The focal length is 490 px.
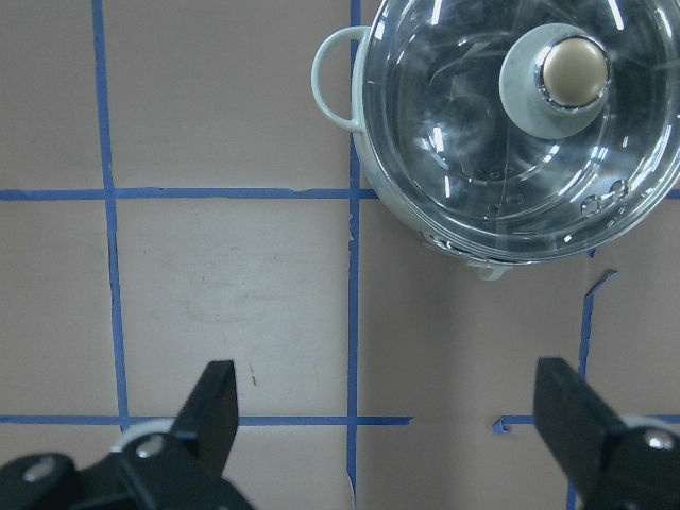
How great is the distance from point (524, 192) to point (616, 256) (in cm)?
20.3

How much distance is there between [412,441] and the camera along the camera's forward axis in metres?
0.507

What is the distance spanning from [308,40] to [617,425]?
45.3cm

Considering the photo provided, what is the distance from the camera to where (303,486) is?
51.0 centimetres

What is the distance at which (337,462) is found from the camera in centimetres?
50.9

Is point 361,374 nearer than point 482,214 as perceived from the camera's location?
No

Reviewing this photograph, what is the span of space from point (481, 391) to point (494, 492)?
0.359ft

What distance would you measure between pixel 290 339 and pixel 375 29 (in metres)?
0.301

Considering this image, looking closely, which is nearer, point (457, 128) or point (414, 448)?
point (457, 128)

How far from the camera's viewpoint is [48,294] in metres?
0.492

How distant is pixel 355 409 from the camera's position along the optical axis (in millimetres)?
504

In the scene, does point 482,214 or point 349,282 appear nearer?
point 482,214

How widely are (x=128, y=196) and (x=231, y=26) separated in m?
0.194

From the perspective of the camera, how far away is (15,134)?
1.571 feet

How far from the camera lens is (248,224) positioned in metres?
0.488

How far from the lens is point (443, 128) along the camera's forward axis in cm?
35.4

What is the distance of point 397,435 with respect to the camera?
50.7 centimetres

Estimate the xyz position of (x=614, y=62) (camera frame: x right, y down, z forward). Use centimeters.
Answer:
(19.2, -13.6, 34.8)

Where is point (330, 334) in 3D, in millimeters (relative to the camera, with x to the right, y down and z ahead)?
(-14, 81, 498)

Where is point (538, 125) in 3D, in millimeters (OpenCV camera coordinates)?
(121, -80, 306)

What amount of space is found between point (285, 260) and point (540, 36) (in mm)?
300
